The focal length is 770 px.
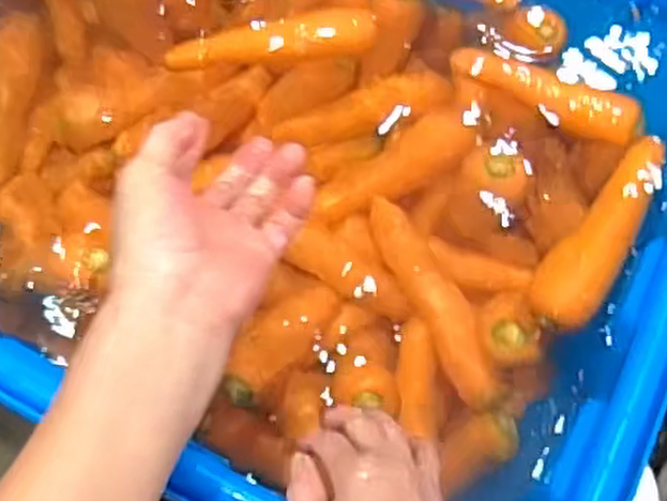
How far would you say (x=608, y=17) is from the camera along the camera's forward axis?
25.12 inches

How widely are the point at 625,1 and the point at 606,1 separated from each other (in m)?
0.01

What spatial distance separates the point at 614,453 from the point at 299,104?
1.238 feet

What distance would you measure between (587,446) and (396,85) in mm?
348

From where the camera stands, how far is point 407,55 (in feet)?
2.29

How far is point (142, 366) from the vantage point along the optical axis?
0.30m

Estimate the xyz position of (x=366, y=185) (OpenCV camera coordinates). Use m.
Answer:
(0.029, -0.060, 0.695)

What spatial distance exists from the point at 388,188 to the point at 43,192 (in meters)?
0.30

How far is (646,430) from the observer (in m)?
0.47

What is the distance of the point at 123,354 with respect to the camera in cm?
30.3

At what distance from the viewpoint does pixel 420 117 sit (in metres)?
0.70

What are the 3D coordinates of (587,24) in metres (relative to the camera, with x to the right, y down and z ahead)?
(0.211, -0.191, 0.647)

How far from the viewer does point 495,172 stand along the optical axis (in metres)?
0.61

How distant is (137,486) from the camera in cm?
30.2

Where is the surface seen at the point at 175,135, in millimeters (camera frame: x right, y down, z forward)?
(-74, -54, 353)

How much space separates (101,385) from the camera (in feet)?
0.98

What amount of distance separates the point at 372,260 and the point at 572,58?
0.24 m
